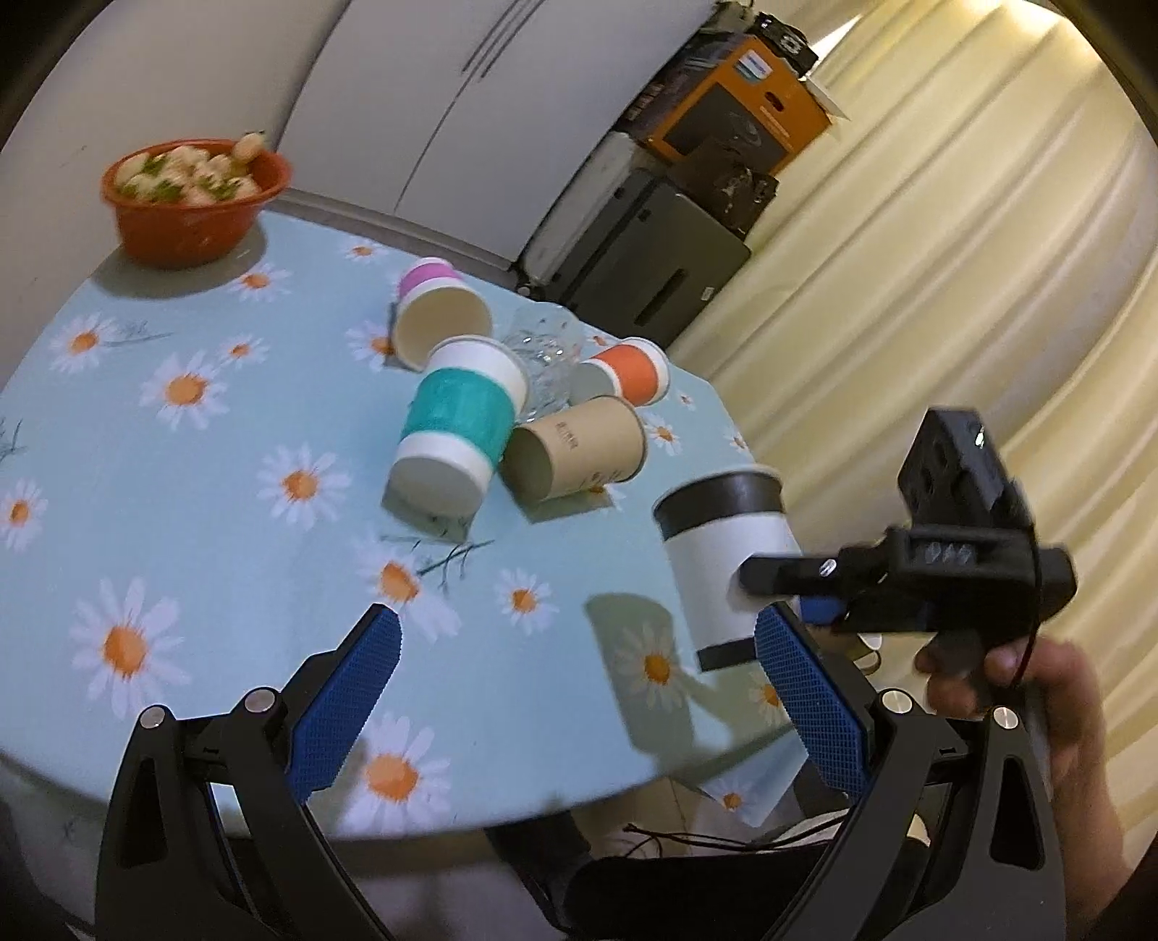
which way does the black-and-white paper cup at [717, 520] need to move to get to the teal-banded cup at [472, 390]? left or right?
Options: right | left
left
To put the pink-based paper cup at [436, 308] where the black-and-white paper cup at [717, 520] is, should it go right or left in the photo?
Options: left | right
right
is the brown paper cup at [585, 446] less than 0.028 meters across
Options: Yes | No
No
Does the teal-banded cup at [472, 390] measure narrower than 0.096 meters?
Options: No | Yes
Yes
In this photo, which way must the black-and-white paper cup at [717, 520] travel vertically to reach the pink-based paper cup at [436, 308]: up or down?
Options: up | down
up
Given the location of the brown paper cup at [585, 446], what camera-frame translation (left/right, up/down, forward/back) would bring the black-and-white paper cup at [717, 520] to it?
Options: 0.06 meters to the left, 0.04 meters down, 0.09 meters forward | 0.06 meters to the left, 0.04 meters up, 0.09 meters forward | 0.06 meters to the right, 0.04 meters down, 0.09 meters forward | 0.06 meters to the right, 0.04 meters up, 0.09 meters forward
0.06 meters to the left, 0.04 meters up, 0.09 meters forward
